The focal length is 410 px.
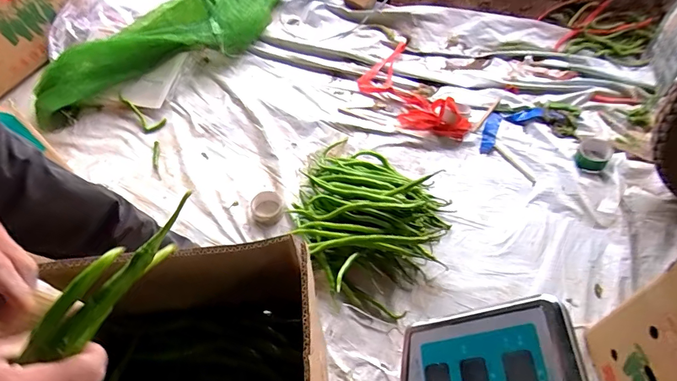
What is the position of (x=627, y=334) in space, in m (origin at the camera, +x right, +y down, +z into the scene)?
(0.550, 0.275, 0.787)

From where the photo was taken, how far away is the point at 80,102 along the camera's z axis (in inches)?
56.92

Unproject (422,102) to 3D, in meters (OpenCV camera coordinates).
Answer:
(0.276, -0.291, 1.367)

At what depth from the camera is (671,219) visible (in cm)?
109.0

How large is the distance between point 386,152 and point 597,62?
79.1cm

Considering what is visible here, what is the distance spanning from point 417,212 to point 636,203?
2.016 feet

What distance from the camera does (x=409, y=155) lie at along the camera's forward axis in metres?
1.264

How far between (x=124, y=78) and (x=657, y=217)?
5.589 ft

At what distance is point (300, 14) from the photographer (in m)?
1.615

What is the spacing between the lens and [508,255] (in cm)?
108.8

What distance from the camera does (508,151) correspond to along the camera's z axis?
1.244 m

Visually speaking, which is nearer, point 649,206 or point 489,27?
point 649,206

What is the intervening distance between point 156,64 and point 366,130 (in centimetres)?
78.7

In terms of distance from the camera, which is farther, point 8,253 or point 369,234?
point 369,234

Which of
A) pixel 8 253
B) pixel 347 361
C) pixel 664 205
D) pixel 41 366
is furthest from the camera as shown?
pixel 664 205

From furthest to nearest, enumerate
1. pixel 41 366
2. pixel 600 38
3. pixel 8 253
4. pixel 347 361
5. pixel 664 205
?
pixel 600 38 > pixel 664 205 > pixel 347 361 > pixel 8 253 > pixel 41 366

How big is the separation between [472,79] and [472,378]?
4.137ft

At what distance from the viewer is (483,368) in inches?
13.07

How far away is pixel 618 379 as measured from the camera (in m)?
0.830

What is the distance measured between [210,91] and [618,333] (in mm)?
1354

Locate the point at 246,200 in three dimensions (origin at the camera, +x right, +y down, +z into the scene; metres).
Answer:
(-0.268, 0.028, 1.200)

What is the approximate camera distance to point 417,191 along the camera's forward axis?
1116mm
